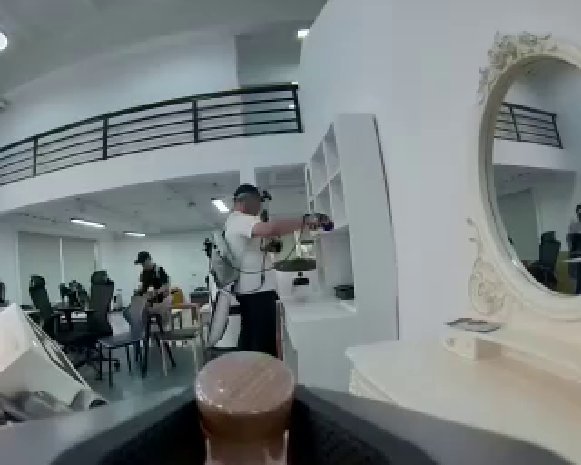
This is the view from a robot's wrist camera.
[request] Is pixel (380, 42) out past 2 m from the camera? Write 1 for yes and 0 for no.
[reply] 0
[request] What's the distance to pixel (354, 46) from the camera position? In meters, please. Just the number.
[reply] 1.66
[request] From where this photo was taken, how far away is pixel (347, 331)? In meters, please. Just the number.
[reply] 1.44
